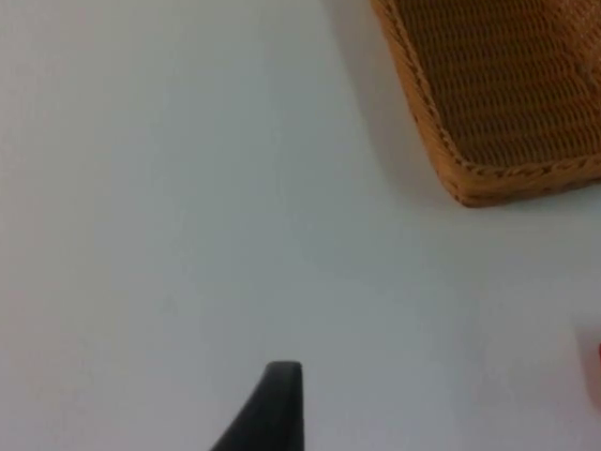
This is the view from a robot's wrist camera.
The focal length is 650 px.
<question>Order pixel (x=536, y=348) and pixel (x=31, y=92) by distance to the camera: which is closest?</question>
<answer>Pixel (x=536, y=348)</answer>
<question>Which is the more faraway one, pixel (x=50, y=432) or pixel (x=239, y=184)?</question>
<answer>Pixel (x=239, y=184)</answer>
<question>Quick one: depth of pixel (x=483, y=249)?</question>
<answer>Approx. 44.8 centimetres</answer>
